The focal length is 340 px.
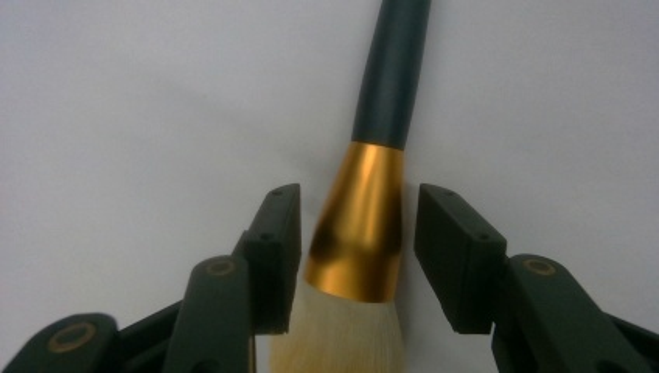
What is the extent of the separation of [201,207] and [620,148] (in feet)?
0.48

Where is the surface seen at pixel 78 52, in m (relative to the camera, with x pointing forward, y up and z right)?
(0.133, 0.053, -0.099)

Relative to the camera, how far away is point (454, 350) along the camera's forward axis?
0.397 ft

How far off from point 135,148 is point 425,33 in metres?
0.11

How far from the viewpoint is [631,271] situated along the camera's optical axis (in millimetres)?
110

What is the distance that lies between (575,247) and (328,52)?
107mm

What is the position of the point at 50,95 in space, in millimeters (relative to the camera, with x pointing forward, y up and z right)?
(136, 37, -113)

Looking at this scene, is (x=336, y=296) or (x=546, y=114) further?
(x=546, y=114)

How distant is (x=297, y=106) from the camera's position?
0.400 feet

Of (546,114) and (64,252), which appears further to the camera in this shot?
(64,252)

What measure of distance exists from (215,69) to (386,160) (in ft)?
0.26

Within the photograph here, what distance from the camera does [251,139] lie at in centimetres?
12.5

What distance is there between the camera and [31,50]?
0.14 metres

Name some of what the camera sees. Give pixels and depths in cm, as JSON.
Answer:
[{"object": "makeup brush", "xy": [366, 224], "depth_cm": 8.5}]

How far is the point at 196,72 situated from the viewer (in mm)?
126

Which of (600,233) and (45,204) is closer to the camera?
(600,233)

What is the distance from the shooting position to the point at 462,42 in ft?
0.37

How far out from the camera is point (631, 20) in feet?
0.34
